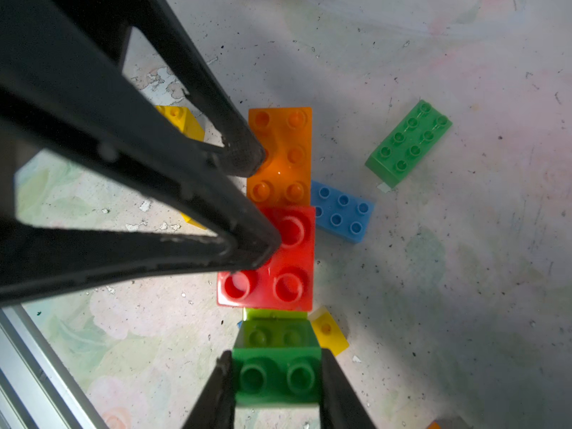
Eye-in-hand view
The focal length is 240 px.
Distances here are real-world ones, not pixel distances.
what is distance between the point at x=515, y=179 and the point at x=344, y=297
roughly 0.176 metres
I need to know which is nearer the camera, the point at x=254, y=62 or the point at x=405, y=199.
the point at x=405, y=199
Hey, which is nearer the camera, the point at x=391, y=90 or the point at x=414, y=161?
the point at x=414, y=161
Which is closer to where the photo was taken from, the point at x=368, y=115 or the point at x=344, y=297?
the point at x=344, y=297
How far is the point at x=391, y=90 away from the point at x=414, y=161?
roughly 0.079 metres
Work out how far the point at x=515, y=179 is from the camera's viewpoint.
roughly 0.222 metres
